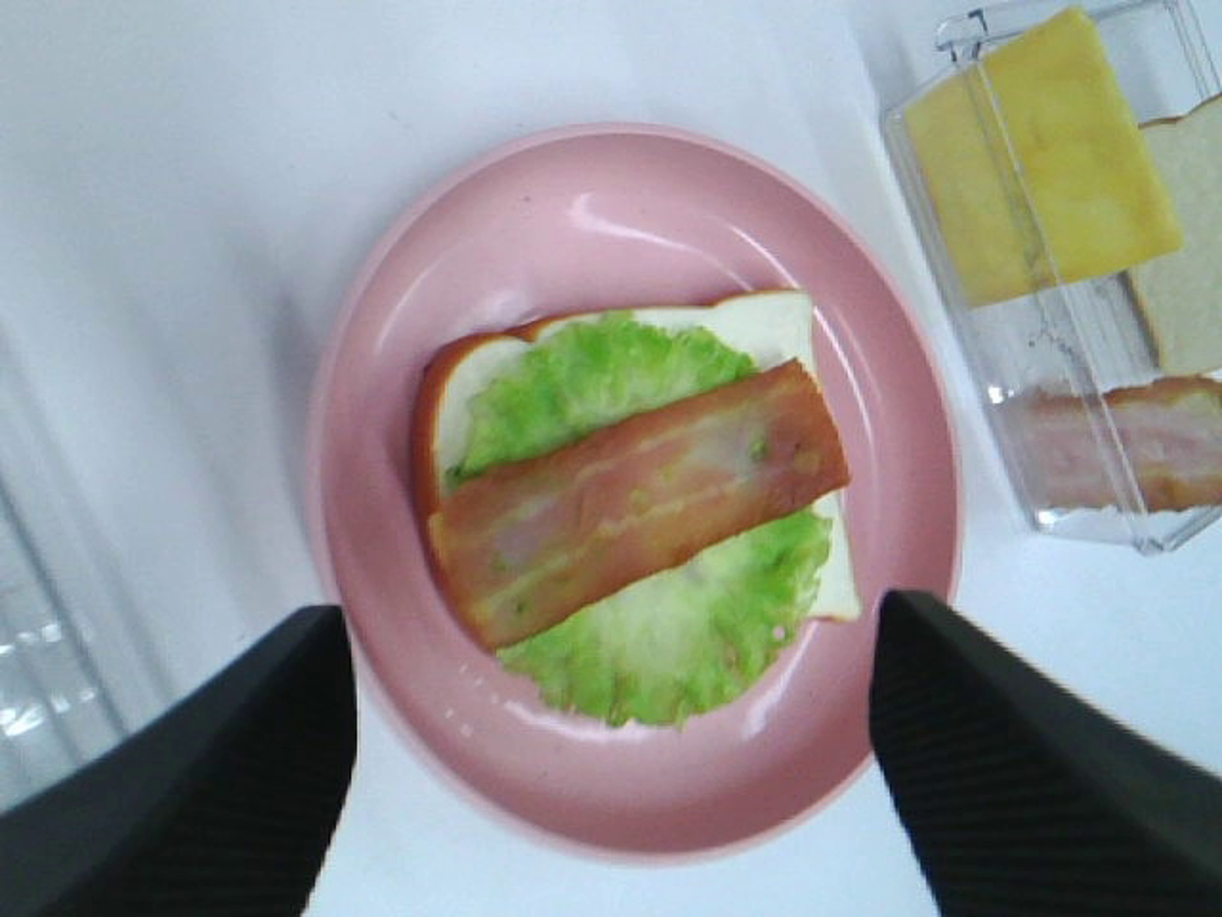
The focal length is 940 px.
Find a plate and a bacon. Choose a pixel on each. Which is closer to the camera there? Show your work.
Plate: pixel (600, 214), depth ≈ 28.9 cm
Bacon: pixel (548, 533), depth ≈ 24.6 cm
Depths: 24.6 < 28.9
Closer to the camera: bacon
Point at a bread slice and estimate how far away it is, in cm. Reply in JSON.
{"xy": [1177, 287], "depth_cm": 39.3}
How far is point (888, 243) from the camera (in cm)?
35.7
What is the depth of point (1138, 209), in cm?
29.2
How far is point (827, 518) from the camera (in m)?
0.29
